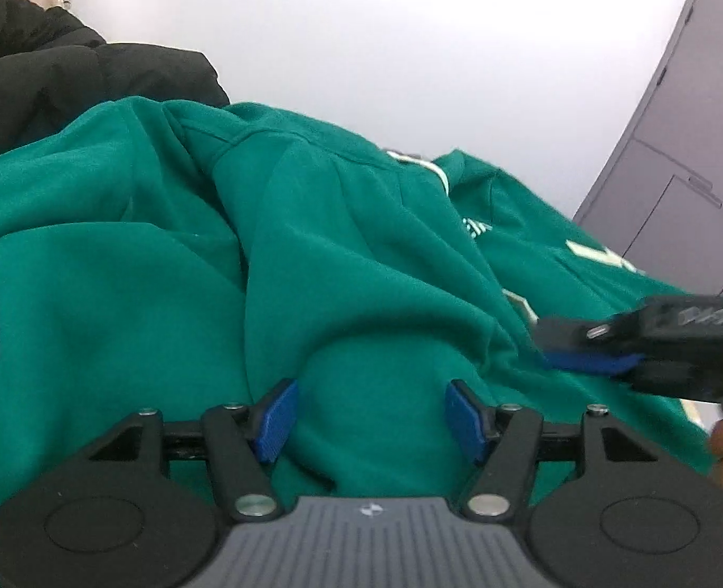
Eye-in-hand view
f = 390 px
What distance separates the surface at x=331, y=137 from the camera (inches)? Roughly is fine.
That's 12in.
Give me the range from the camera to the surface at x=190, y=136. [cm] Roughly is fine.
26cm.
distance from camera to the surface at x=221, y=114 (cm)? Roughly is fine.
Roughly 27cm.
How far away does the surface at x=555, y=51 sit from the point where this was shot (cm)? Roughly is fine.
127cm, roughly.
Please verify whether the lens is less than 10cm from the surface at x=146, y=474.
Yep.
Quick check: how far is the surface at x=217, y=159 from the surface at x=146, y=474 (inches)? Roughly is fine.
Looks like 9in.
